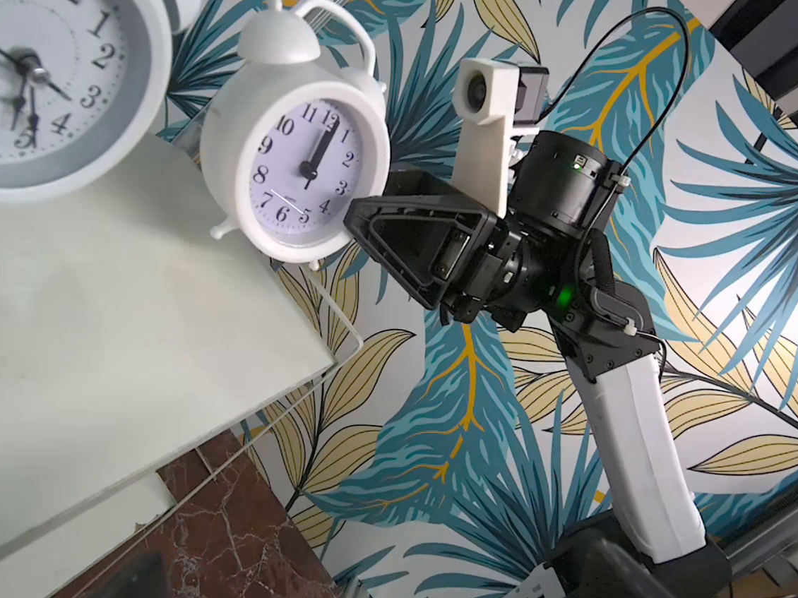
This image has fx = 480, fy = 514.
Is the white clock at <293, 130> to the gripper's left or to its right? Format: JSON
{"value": "left"}
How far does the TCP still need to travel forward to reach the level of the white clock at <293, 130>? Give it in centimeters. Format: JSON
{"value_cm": 16.8}
